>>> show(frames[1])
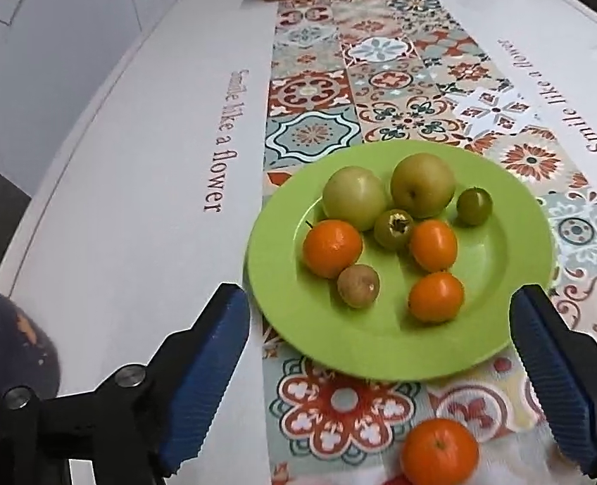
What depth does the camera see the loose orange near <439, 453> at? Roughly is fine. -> 19cm
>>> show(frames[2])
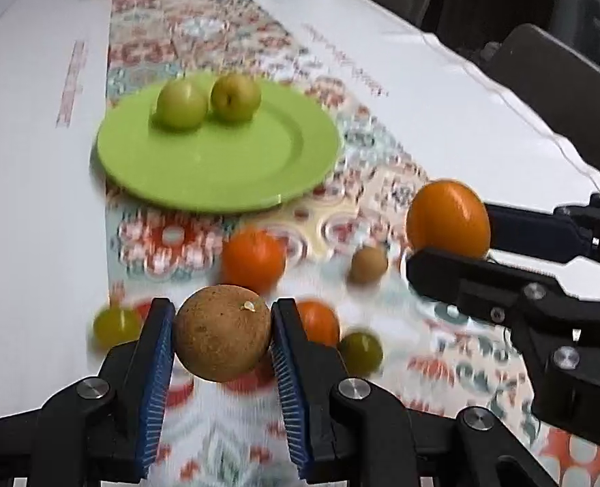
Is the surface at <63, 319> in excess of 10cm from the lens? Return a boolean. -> true
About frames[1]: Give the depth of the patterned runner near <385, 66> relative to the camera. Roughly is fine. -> 50cm
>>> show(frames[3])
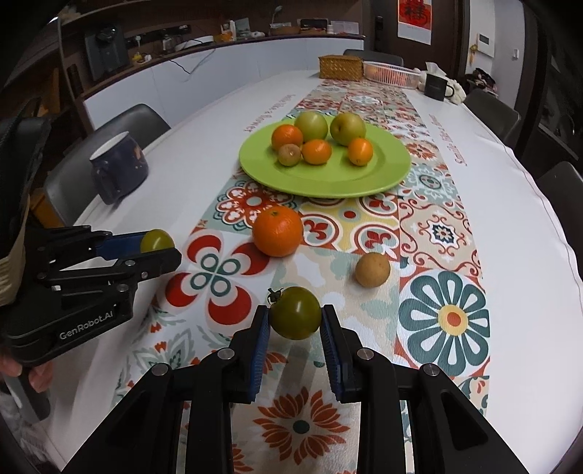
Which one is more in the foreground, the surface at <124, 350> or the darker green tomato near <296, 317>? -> the darker green tomato near <296, 317>
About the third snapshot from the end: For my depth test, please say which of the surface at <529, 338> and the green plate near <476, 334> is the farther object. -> the green plate near <476, 334>
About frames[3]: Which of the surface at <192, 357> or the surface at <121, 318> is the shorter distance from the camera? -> the surface at <121, 318>
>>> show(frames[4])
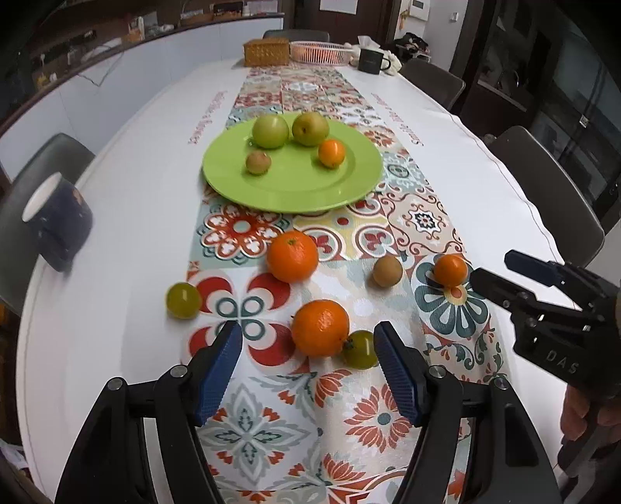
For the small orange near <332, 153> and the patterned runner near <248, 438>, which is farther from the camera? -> the small orange
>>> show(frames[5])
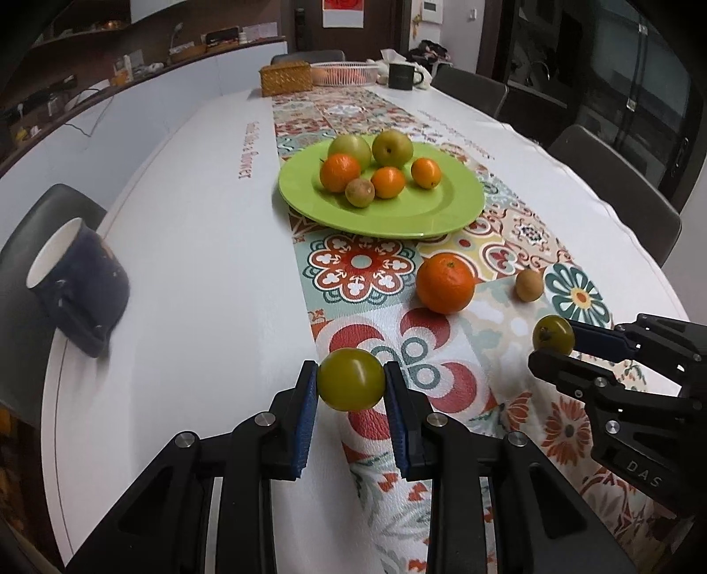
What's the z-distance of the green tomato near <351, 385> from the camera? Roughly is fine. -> 10cm
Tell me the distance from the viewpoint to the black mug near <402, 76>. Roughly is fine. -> 63cm
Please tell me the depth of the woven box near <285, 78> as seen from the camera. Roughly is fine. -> 59cm
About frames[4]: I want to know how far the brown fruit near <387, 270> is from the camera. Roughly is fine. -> 18cm
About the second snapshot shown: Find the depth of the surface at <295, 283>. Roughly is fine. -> 28cm
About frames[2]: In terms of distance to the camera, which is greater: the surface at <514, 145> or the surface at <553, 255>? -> the surface at <514, 145>
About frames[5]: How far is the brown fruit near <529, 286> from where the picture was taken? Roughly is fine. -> 18cm
